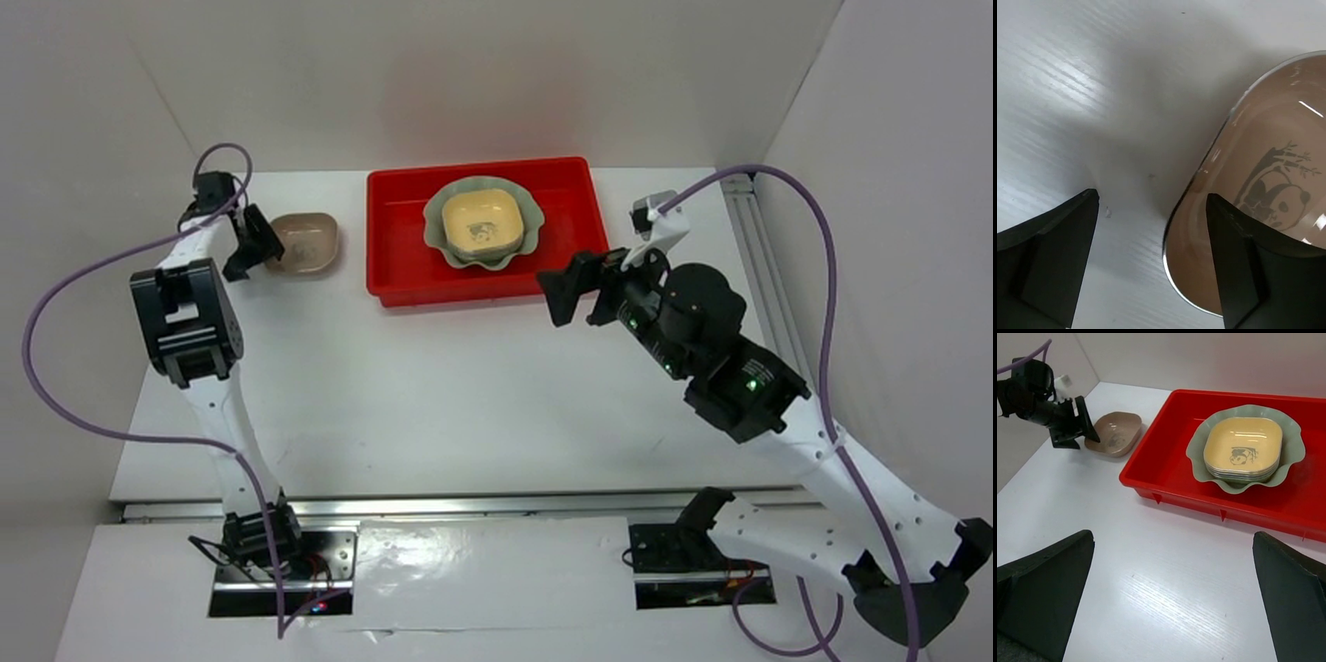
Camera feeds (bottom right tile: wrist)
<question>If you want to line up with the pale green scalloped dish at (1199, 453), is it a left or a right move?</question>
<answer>right</answer>
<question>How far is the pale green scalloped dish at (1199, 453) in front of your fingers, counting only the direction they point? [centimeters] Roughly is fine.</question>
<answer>36</answer>
